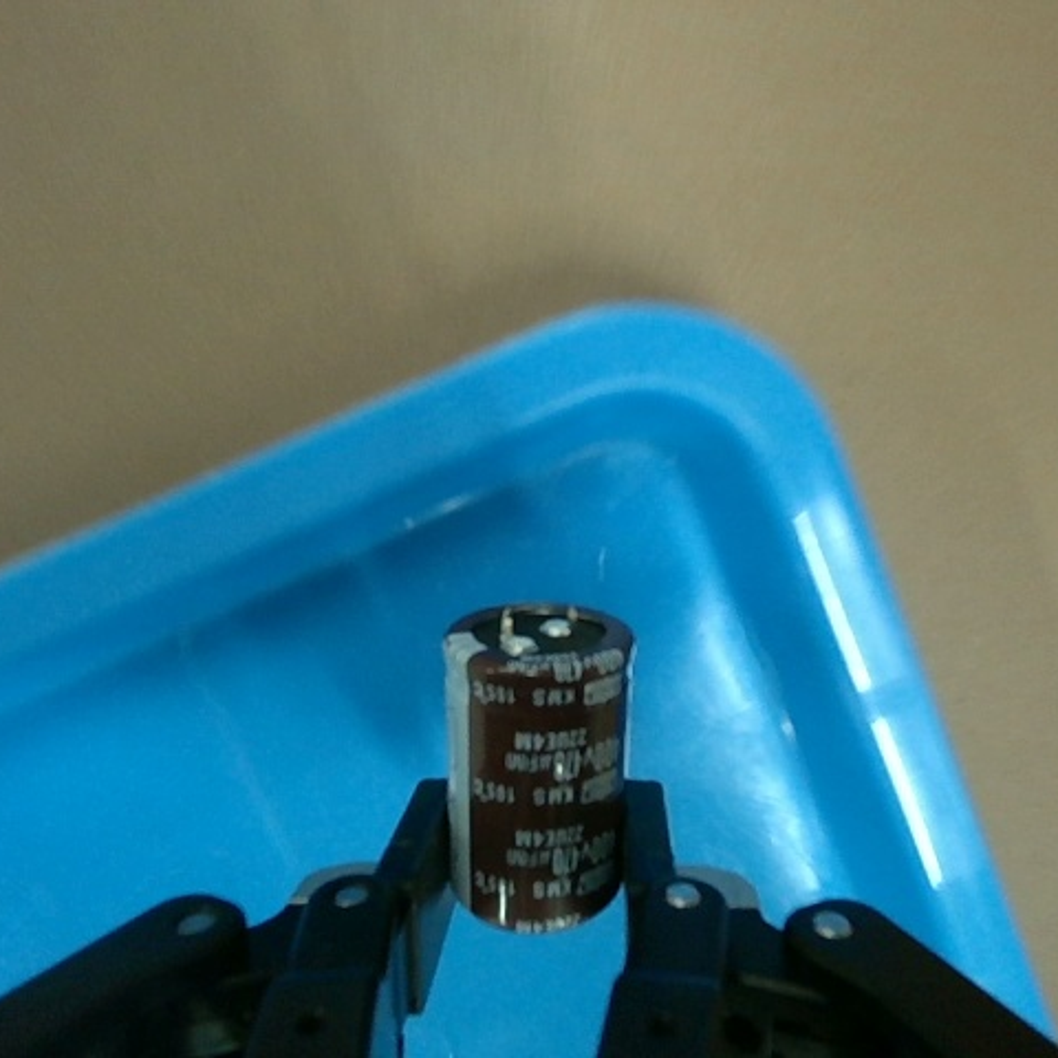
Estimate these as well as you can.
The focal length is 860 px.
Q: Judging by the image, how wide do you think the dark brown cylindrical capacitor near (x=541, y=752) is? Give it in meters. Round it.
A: 0.03 m.
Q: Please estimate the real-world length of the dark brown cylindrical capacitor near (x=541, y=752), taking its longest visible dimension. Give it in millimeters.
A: 52 mm.
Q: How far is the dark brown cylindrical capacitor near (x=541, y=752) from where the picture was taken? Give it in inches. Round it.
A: 5 in.
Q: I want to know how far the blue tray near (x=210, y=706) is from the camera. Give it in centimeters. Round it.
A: 18 cm.
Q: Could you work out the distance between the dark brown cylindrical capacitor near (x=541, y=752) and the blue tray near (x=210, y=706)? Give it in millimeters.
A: 86 mm.
